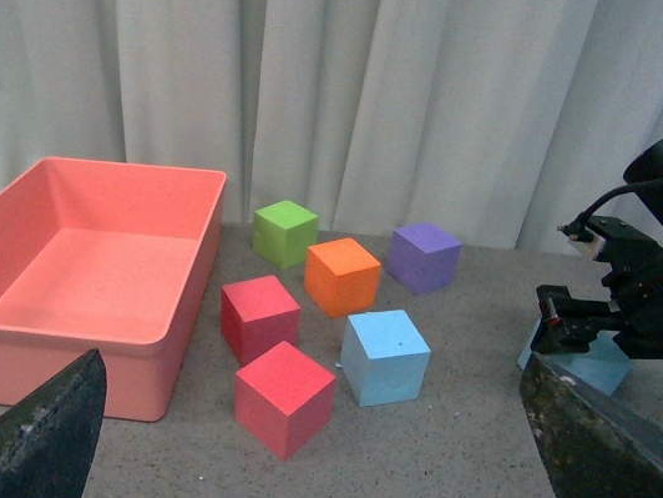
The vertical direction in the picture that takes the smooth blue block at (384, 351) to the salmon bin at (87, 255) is up.
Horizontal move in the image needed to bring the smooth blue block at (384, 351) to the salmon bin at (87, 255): left.
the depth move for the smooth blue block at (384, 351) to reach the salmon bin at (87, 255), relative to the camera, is farther
